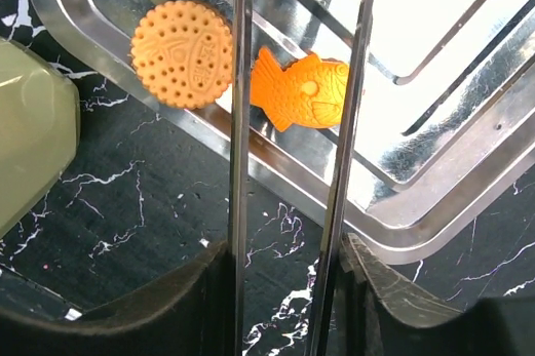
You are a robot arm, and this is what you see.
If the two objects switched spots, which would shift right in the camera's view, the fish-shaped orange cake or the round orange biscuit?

the round orange biscuit

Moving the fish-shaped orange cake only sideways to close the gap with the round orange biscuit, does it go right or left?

left

